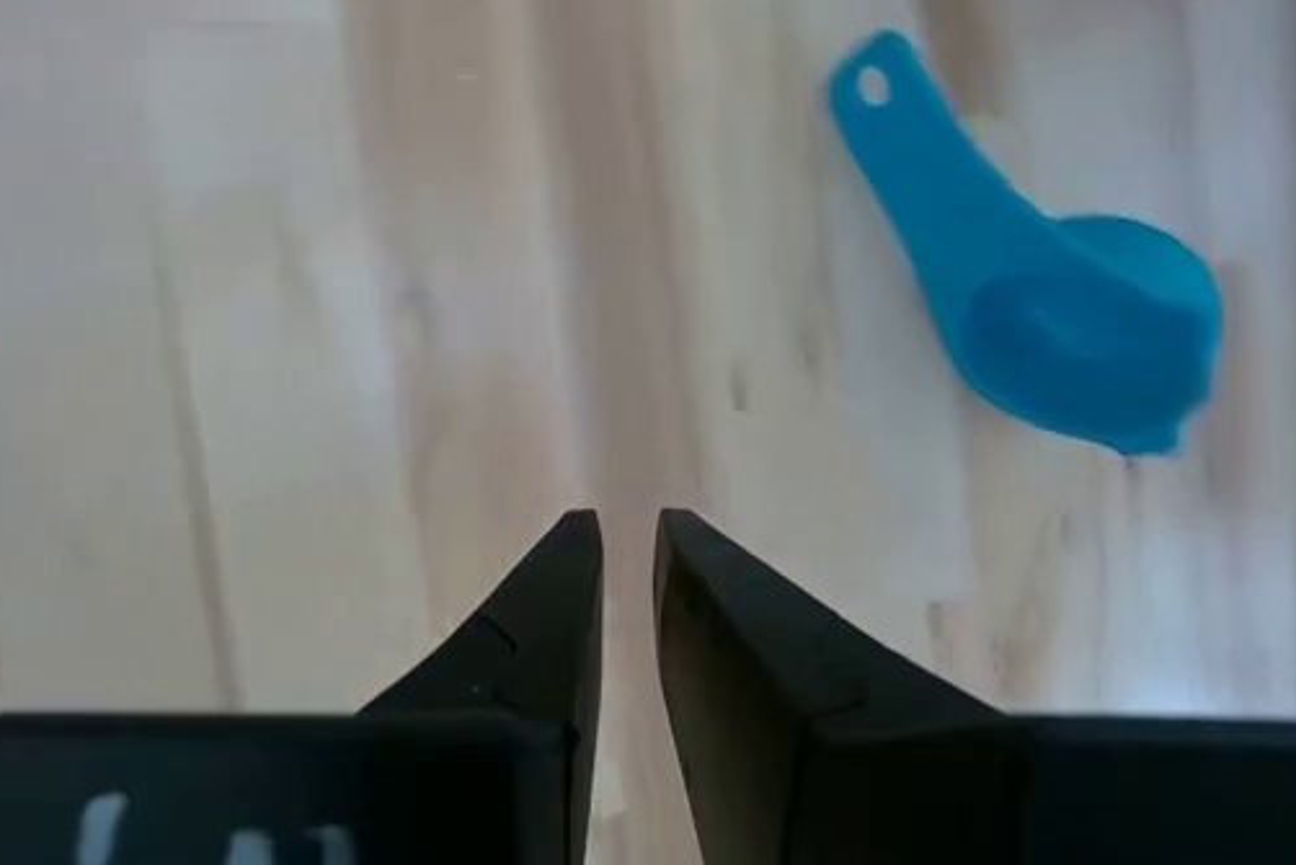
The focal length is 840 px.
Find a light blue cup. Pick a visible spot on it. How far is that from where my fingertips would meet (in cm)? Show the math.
Where the fingertips would meet: pixel (630, 547), depth ≈ 10.9 cm
Light blue cup: pixel (1057, 295), depth ≈ 22.4 cm
Ahead = object depth − fingertip depth = 22.4 − 10.9 = 11.5 cm
Right of the fingertips ≈ 12.6 cm
Down from the fingertips ≈ -4.8 cm
Distance = √(ahead² + right² + down²) = √(11.5² + 12.6² + (-4.8)²) = 17.7 cm
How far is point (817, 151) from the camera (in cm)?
24.1
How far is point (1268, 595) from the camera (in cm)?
32.8
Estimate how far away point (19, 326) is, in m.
0.166
